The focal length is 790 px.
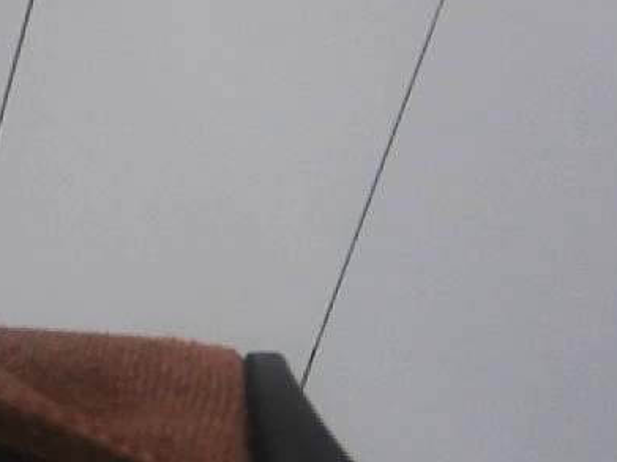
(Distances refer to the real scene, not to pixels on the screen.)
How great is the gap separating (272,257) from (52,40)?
0.905 ft

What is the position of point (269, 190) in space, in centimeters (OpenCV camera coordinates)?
(-3.5, -3.7, 70.2)

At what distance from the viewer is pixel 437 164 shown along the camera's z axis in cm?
69.1

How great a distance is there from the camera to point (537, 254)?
700 millimetres

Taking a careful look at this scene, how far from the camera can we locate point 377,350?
731 mm

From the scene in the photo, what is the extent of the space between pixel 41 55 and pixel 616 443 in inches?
24.08

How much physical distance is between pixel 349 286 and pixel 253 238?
97mm

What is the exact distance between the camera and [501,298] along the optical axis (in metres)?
0.710

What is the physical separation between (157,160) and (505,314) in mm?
336

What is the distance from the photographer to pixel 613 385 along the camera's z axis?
72.1cm

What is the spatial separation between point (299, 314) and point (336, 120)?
0.180m

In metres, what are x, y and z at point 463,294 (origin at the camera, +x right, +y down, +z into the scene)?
(0.135, 0.055, 0.712)

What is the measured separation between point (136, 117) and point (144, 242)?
0.115m

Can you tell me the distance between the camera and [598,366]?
71.8 centimetres

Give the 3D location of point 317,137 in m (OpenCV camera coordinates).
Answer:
(0.008, -0.082, 0.692)

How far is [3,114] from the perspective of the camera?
0.696 metres

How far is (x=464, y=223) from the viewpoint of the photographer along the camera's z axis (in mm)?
699

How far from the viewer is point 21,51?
0.683m
